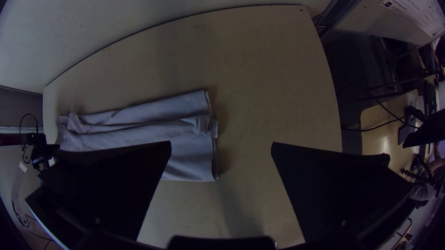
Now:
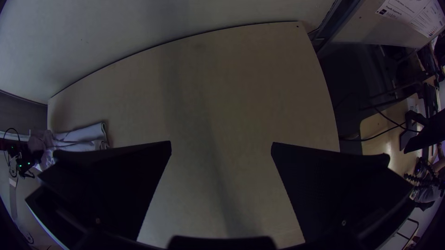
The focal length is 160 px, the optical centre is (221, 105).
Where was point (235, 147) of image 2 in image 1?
[235, 132]
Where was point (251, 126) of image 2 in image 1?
[252, 110]
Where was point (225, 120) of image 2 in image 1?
[224, 103]
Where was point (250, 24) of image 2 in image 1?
[252, 6]
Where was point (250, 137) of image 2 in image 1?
[250, 122]
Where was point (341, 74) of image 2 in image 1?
[343, 63]
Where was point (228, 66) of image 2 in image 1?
[229, 47]
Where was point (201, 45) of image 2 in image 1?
[201, 25]
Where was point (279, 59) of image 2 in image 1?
[282, 42]
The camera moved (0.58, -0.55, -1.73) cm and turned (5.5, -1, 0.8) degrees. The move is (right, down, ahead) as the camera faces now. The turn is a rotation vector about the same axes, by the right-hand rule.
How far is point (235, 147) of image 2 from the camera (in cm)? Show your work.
Match in image 1: (235, 132)
Lens distortion: small
Without the rotation = (235, 132) rotated by (-5.5, 1, -0.8) degrees = (239, 148)
Shift in x = 239 - 235 = 4 px, too small to triangulate
Depth ~ 34.9 cm
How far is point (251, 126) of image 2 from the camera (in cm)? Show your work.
Match in image 1: (252, 110)
Lens distortion: small
Without the rotation = (252, 110) rotated by (-5.5, 1, -0.8) degrees = (255, 125)
Shift in x = 255 - 251 = 4 px, too small to triangulate
Depth ~ 35.4 cm
